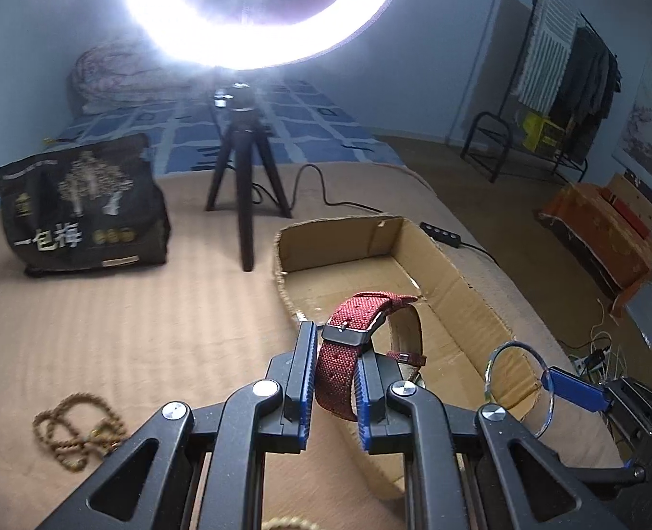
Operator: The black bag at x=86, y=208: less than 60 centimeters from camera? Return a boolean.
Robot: true
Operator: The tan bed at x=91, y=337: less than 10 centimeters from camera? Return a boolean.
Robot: false
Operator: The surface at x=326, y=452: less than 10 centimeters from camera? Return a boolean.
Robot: false
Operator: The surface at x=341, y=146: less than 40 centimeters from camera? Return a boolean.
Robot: false
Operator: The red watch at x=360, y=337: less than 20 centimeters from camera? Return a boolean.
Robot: true
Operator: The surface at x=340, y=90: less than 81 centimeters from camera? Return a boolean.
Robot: false
